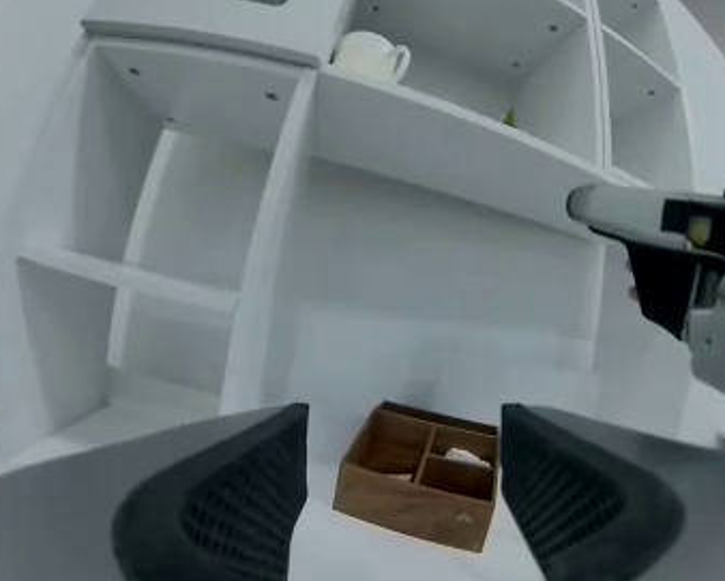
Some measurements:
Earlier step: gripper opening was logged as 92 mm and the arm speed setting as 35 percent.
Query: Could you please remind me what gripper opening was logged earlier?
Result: 92 mm
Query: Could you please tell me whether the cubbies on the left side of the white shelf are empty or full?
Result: The cubbies on the left side look empty.
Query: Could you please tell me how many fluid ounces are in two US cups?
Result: Two US cups contain 16 US fluid ounces.
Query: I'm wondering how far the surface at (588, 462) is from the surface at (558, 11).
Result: 66.5 centimetres
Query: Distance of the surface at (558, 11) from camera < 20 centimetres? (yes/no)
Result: no
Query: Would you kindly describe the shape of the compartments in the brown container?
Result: The compartments are roughly rectangular.
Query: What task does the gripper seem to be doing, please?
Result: Possibly reaching for the brown organiser
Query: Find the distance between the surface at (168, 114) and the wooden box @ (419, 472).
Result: 60.5 centimetres
